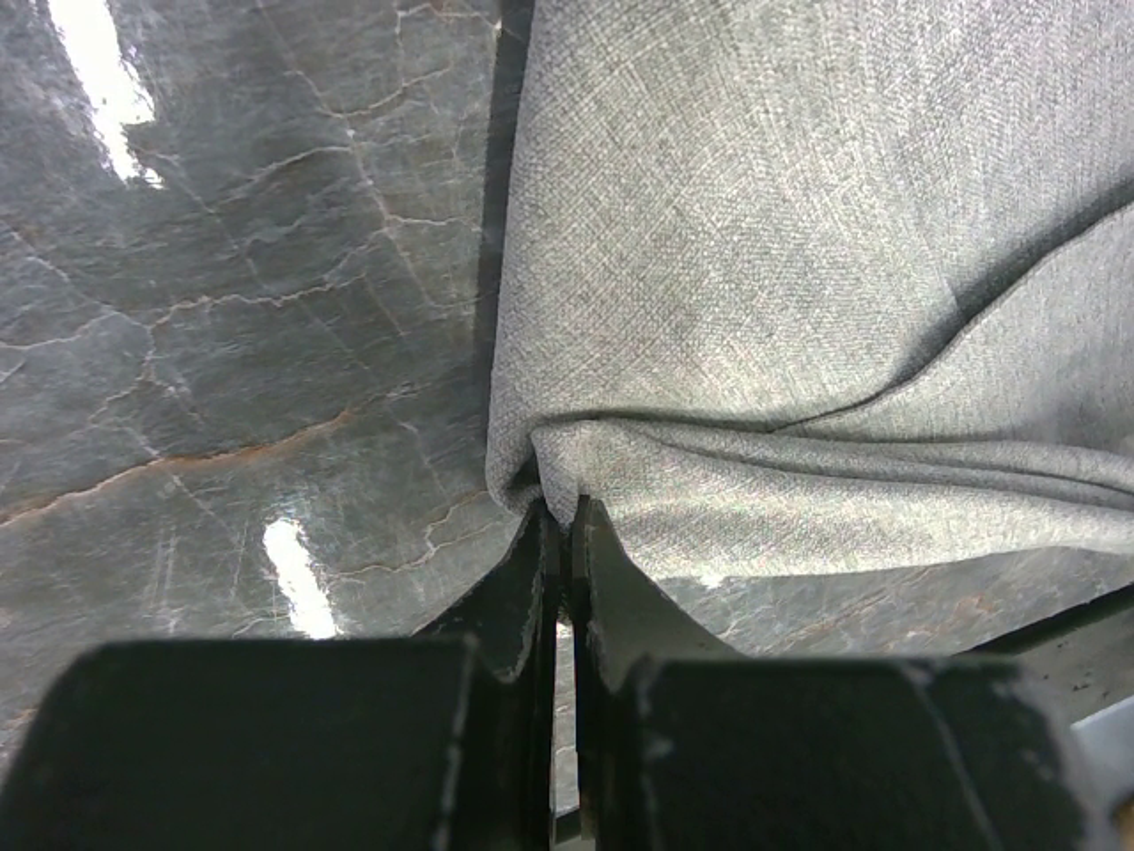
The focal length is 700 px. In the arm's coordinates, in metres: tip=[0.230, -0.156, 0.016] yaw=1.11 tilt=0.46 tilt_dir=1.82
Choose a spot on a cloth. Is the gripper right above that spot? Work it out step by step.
Cloth: pixel (817, 328)
Where the gripper would land: (555, 490)
Error right in the image ≈ 0.062 m
Error up in the image ≈ 0.030 m
Image right, in the arm's axes = (cos(yaw), sin(yaw)) = (cos(1.11), sin(1.11)) = (0.445, 0.896)
Image up, in the arm's axes = (-sin(yaw), cos(yaw)) = (-0.896, 0.445)
Move = error right × image right + error up × image up = 0.062 × (0.445, 0.896) + 0.030 × (-0.896, 0.445) = (0.001, 0.069) m
Goal = tip + move = (0.230, -0.156) + (0.001, 0.069) = (0.231, -0.087) m
Distance to move = √(0.001² + 0.069²) = 0.069 m
Lined up (within 0.02 m)? 0.069 ≥ 0.02, so no
